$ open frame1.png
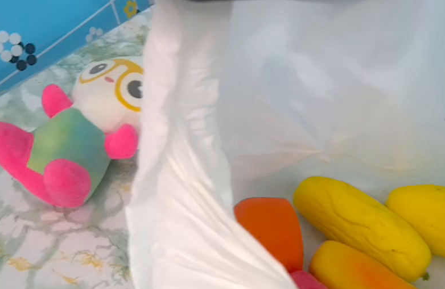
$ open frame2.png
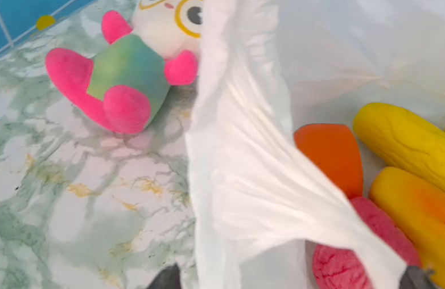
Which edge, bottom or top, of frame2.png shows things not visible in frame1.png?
bottom

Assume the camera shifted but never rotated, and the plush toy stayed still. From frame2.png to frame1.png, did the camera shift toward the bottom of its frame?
no

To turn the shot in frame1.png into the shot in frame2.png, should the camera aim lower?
yes

